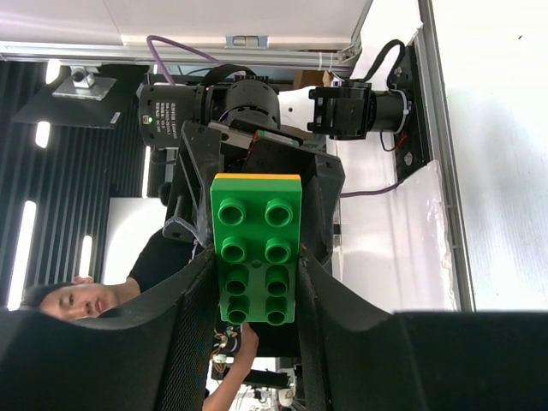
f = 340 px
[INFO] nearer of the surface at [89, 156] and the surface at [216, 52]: surface at [216, 52]
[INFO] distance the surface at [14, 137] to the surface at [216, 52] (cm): 302.9
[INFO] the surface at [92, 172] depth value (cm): 404.0
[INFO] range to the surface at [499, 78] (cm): 33.4
